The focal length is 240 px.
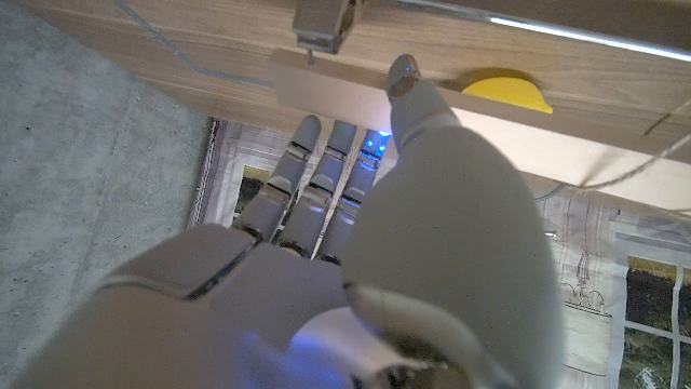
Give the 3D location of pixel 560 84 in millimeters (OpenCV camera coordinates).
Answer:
(185, -96, 210)

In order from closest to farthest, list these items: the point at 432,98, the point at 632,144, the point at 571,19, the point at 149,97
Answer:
the point at 432,98
the point at 632,144
the point at 571,19
the point at 149,97

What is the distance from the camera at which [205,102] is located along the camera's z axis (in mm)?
534

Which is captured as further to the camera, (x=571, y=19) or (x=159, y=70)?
(x=159, y=70)

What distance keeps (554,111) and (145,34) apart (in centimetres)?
49.9

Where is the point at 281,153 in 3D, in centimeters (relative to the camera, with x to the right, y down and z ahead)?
(-18.0, -11.9, 63.0)

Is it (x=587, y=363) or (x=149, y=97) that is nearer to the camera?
(x=587, y=363)

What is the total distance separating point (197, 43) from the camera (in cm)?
30.5

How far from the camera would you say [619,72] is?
18.3 cm

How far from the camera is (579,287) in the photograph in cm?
49.0

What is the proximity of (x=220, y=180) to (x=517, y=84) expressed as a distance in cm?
66.5

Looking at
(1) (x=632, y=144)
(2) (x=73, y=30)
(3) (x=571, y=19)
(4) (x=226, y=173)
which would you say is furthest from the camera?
(4) (x=226, y=173)

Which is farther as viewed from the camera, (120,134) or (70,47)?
(120,134)

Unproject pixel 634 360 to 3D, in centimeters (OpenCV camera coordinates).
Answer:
(54.4, 27.8, 45.9)

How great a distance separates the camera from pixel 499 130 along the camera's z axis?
120 mm

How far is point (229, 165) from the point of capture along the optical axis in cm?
64.8

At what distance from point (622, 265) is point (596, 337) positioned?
14.5cm

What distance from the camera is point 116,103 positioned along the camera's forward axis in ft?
1.562

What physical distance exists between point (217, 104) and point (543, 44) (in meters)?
0.562

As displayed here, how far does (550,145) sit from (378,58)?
0.178 metres

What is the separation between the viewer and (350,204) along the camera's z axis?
13.4cm

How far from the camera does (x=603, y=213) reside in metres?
0.506

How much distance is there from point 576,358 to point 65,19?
1001 mm
